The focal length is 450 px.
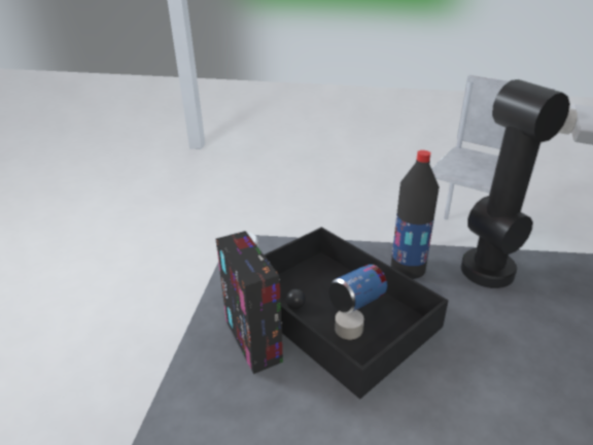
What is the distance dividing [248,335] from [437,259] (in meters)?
0.57

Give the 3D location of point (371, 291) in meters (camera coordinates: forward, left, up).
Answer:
(0.918, -0.155, -0.141)

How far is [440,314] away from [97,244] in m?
2.09

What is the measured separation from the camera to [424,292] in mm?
930

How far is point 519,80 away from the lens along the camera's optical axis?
878mm

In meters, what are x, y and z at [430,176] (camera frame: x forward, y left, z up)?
(0.952, -0.292, 0.099)

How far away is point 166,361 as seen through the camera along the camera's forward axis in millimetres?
1803

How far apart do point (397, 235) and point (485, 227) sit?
0.20 meters

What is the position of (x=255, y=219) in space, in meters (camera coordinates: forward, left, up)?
(2.686, 0.231, 0.016)

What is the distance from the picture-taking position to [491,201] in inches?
38.21

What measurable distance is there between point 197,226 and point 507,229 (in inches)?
77.89

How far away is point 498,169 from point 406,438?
22.51 inches

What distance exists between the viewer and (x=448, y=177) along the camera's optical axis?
6.914ft

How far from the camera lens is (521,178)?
35.77 inches

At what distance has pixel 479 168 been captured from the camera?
2.19 m

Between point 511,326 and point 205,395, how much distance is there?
634 millimetres

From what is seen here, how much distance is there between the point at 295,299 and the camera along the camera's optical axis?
3.174 ft

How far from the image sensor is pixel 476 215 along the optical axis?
1.01 metres
